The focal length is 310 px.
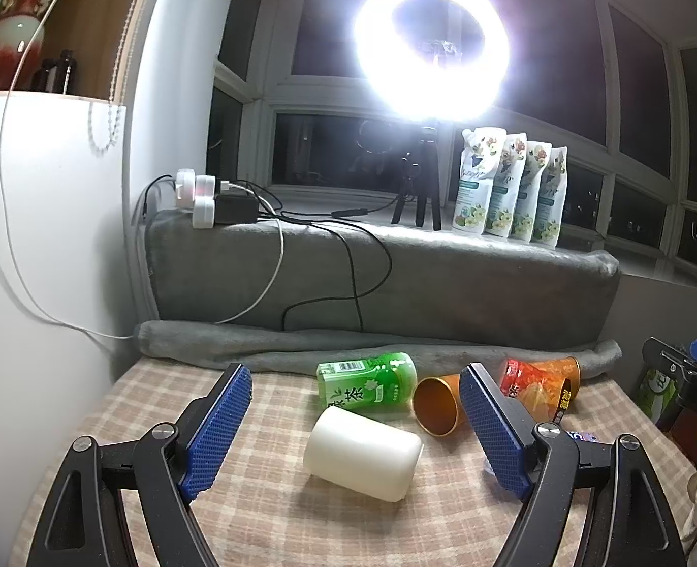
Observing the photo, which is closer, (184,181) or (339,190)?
(184,181)

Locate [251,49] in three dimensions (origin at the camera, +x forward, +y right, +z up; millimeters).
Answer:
(875, -364, 858)

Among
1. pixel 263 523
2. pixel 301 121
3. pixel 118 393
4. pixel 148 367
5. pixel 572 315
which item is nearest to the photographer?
pixel 263 523

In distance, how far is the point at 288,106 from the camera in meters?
0.997

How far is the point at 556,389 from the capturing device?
294 millimetres

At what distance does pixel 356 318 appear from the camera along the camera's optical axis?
447 millimetres

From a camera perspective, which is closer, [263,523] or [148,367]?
[263,523]

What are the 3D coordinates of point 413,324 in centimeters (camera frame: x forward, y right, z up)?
(45.0, 9.6, -6.0)

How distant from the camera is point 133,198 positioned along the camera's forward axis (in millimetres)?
412

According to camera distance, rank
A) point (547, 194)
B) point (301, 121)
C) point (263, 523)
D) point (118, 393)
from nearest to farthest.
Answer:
point (263, 523) < point (118, 393) < point (547, 194) < point (301, 121)

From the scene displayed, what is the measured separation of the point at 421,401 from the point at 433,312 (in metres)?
0.138

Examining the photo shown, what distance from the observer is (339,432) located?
0.247m

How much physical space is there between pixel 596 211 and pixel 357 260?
141.4 cm

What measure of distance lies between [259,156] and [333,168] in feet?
0.931

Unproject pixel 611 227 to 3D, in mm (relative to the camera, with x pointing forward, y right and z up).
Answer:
(1125, 1299, 281)

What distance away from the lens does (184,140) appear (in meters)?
0.541

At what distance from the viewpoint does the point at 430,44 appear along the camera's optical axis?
42.0 cm

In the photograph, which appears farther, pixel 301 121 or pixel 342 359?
pixel 301 121

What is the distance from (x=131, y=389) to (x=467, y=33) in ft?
4.749

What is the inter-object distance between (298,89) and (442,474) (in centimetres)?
117.7

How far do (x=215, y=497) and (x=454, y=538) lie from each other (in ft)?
0.724

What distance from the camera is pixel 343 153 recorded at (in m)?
1.111

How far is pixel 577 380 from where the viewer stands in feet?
1.106
